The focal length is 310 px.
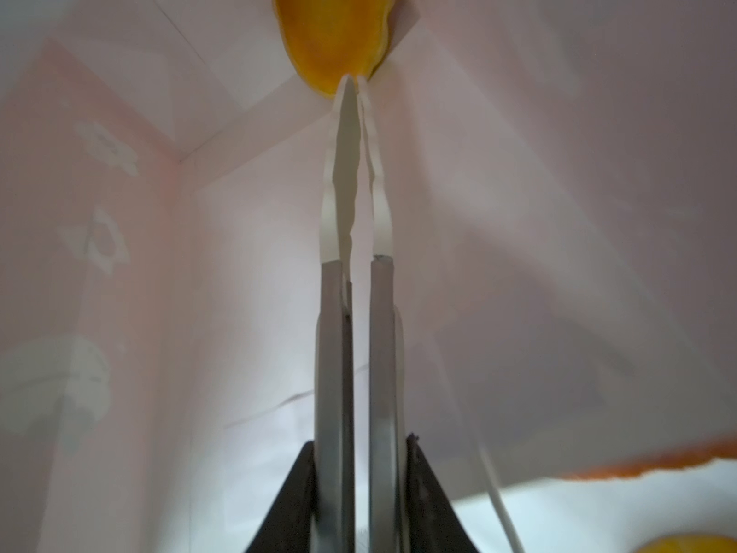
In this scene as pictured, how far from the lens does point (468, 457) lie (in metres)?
0.163

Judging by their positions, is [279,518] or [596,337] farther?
[596,337]

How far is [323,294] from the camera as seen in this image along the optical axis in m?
0.093

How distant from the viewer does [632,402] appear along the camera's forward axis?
0.476 feet

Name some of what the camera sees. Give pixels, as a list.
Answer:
- white cord handle (504, 515)

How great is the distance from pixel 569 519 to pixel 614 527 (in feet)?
0.059

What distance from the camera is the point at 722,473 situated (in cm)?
13.4

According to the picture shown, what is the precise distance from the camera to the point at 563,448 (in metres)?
0.151

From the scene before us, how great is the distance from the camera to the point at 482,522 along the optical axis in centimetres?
15.8

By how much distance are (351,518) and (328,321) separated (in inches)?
1.78

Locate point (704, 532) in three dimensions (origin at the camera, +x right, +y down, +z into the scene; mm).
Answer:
(143, 101, 134)

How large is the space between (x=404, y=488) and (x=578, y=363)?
0.396ft

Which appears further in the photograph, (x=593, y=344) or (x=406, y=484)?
(x=593, y=344)

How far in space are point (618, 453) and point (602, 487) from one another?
0.66 inches

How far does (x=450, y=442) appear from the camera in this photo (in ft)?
0.546

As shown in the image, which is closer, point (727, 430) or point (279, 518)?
point (279, 518)

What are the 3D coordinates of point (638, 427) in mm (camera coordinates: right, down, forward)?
(123, 65, 144)

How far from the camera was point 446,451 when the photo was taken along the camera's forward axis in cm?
16.6
